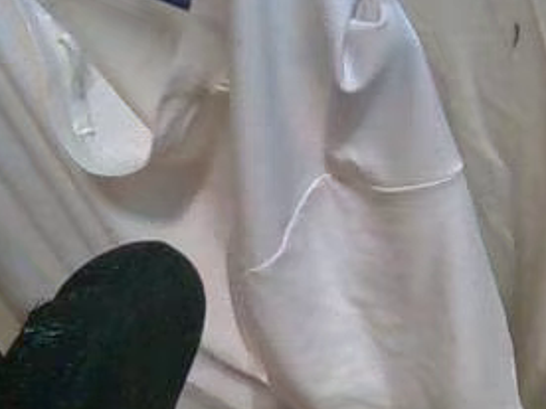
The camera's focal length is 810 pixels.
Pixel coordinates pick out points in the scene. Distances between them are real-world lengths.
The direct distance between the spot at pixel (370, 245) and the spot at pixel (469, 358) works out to 7.1 cm.
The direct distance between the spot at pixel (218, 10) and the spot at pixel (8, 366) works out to 22.4 cm.
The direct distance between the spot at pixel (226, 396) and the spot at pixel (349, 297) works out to 11.7 cm.
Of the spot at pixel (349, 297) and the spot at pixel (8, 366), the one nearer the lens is the spot at pixel (8, 366).
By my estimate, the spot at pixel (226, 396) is 43.2 cm from the camera.
